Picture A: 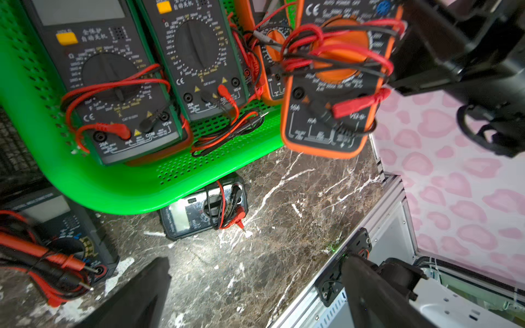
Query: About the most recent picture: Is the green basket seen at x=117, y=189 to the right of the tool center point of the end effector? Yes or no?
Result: no
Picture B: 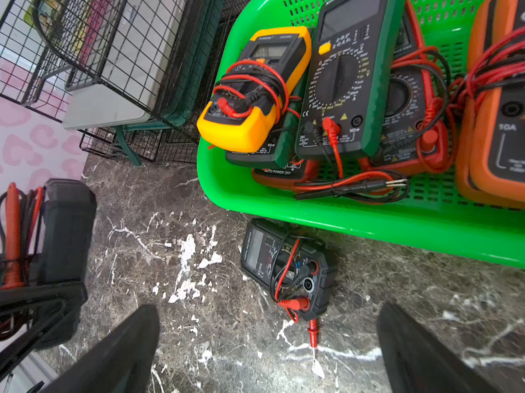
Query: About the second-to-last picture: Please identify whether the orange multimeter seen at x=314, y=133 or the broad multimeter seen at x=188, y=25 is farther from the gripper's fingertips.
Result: the broad multimeter
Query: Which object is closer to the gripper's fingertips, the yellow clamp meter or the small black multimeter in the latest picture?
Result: the yellow clamp meter
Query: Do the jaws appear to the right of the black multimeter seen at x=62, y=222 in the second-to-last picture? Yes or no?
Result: yes
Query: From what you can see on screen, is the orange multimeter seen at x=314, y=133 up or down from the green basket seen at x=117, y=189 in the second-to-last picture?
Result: up
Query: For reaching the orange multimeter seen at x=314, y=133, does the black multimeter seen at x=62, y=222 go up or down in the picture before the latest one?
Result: up
